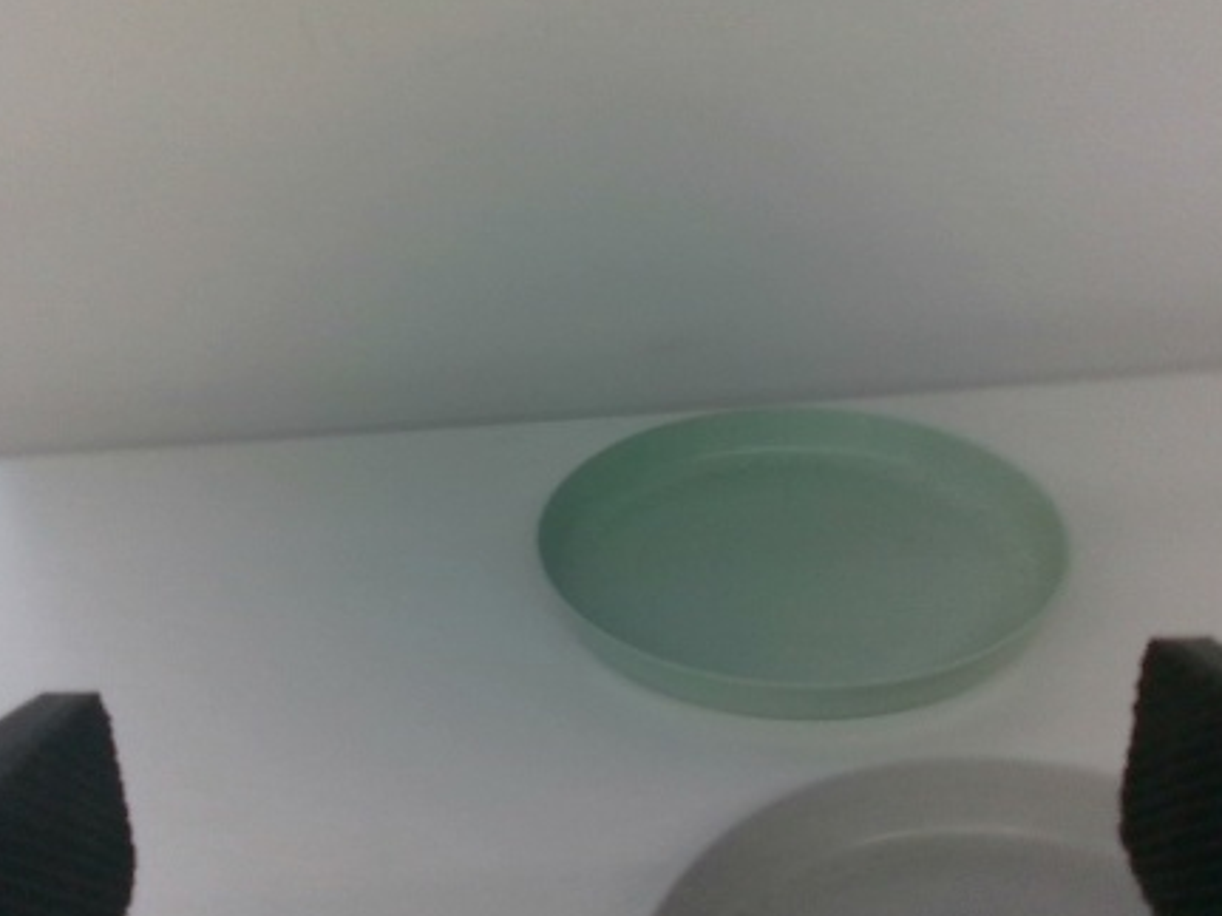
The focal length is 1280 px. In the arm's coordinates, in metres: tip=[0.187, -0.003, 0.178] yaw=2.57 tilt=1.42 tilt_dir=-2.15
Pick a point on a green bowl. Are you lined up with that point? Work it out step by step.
Green bowl: at (803, 554)
Going straight down, the gripper lands: below the picture
Offset right in the picture ~ 0.088 m
Offset up in the picture ~ 0.314 m
Picture right, in the arm's axes = (cos(yaw), sin(yaw)) = (cos(2.57), sin(2.57)) = (-0.841, 0.541)
Picture up, in the arm's axes = (-sin(yaw), cos(yaw)) = (-0.541, -0.841)
Move = offset right * picture right + offset up * picture up = 0.088 * (-0.841, 0.541) + 0.314 * (-0.541, -0.841) = (-0.244, -0.216) m
New position = tip + move = (0.187, -0.003) + (-0.244, -0.216) = (-0.057, -0.219) m
Length of the move = sqrt((-0.244)**2 + (-0.216)**2) = 0.326 m
Lined up (within 0.02 m)? 0.326 >= 0.02, so no
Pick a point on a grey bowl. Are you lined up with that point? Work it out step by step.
Grey bowl: at (908, 874)
Going straight down, the gripper lands: below the picture
Offset right in the picture ~ 0.089 m
Offset up in the picture ~ 0.154 m
Picture right, in the arm's axes = (cos(yaw), sin(yaw)) = (cos(2.57), sin(2.57)) = (-0.841, 0.541)
Picture up, in the arm's axes = (-sin(yaw), cos(yaw)) = (-0.541, -0.841)
Move = offset right * picture right + offset up * picture up = 0.089 * (-0.841, 0.541) + 0.154 * (-0.541, -0.841) = (-0.158, -0.081) m
New position = tip + move = (0.187, -0.003) + (-0.158, -0.081) = (0.029, -0.084) m
Length of the move = sqrt((-0.158)**2 + (-0.081)**2) = 0.178 m
Lined up (within 0.02 m)? 0.178 >= 0.02, so no
